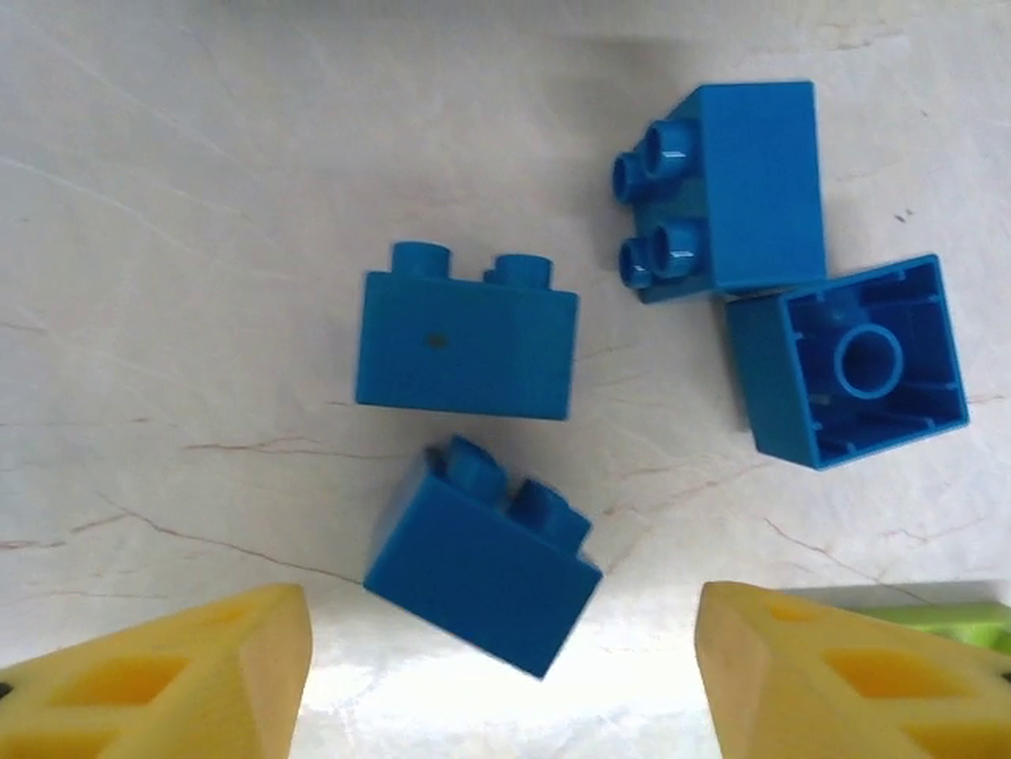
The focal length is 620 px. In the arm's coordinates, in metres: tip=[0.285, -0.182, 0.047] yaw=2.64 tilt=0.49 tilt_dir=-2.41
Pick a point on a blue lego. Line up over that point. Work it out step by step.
Blue lego: at (847, 362)
Going straight down, the gripper lands at: (501, 616)
Offset right in the image ≈ 0.068 m
Offset up in the image ≈ 0.038 m
Image right, in the arm's axes = (cos(yaw), sin(yaw)) = (cos(2.64), sin(2.64)) = (-0.877, 0.481)
Image up, in the arm's axes = (-sin(yaw), cos(yaw)) = (-0.481, -0.877)
Move = offset right × image right + offset up × image up = 0.068 × (-0.877, 0.481) + 0.038 × (-0.481, -0.877) = (-0.078, -0.001) m
Target = tip + move = (0.285, -0.182) + (-0.078, -0.001) = (0.207, -0.183) m
Distance to move = √((-0.078)² + (-0.001)²) = 0.078 m
Lined up to begin with (within 0.02 m)? 0.078 ≥ 0.02, so no
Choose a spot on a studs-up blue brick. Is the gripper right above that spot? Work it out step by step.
Studs-up blue brick: at (476, 560)
Going straight down, the gripper lands at: (501, 616)
Offset right in the image ≈ -0.003 m
Offset up in the image ≈ 0.008 m
Image right, in the arm's axes = (cos(yaw), sin(yaw)) = (cos(2.64), sin(2.64)) = (-0.877, 0.481)
Image up, in the arm's axes = (-sin(yaw), cos(yaw)) = (-0.481, -0.877)
Move = offset right × image right + offset up × image up = -0.003 × (-0.877, 0.481) + 0.008 × (-0.481, -0.877) = (-0.001, -0.008) m
Target = tip + move = (0.285, -0.182) + (-0.001, -0.008) = (0.284, -0.190) m
Distance to move = √((-0.001)² + (-0.008)²) = 0.008 m
Lined up (within 0.02 m)? 0.008 < 0.02, so yes
